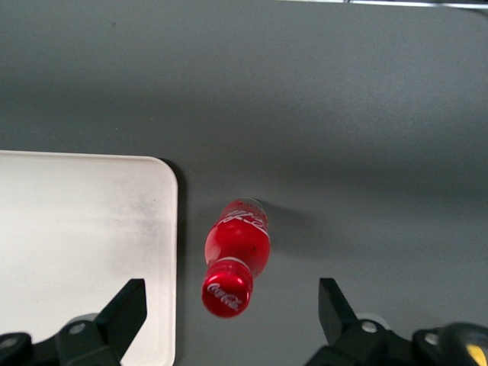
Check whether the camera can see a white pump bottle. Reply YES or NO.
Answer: NO
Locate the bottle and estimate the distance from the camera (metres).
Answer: x=235, y=252, 0.193 m
